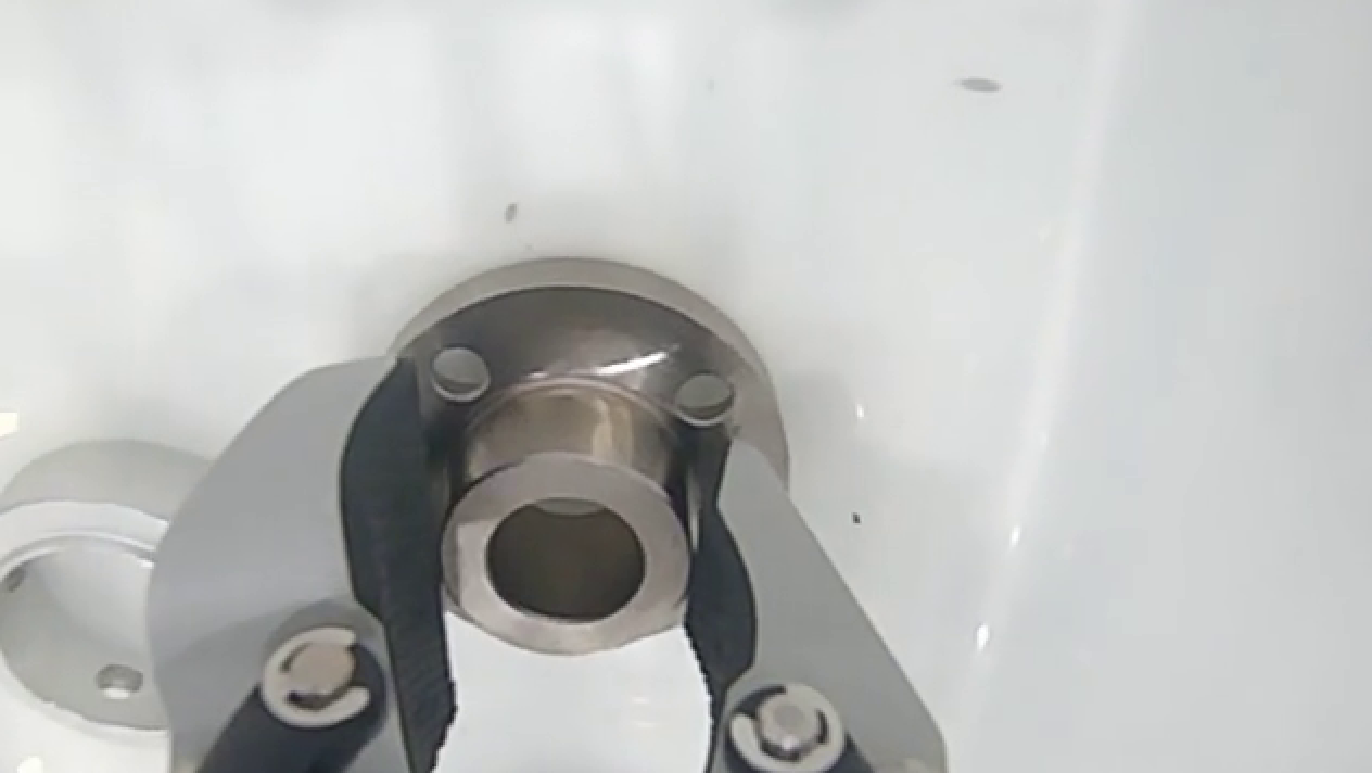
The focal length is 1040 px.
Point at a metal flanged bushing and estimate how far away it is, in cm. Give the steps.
Location: (572, 385)
Edges: (563, 264), (641, 638)
Apparent size = sqrt((641 - 563)**2 + (638 - 264)**2) = 382 px
Physical size ~ 4.8 cm
Distance from the camera = focal length * physical size / apparent size = 1040 * 4.8 / 382 = 13.1 cm
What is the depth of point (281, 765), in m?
0.081
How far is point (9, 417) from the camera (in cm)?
14.3
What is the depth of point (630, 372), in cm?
12.5
